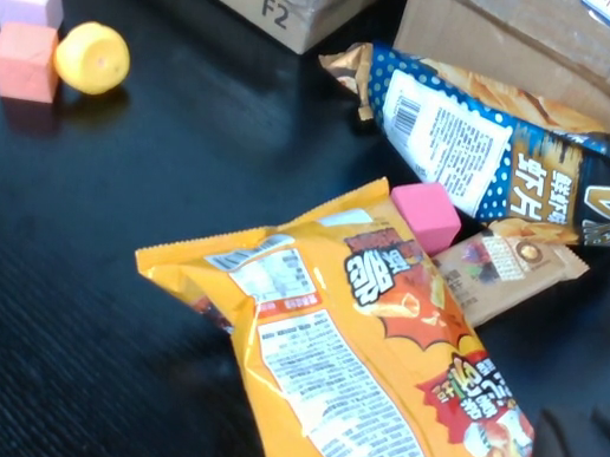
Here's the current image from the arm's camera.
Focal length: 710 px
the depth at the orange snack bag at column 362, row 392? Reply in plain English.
I'd say 337 mm.
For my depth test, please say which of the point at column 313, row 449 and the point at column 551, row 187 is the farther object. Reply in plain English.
Probably the point at column 551, row 187.
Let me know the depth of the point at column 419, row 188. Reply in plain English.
Roughly 473 mm.
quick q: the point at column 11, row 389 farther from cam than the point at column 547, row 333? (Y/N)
N.
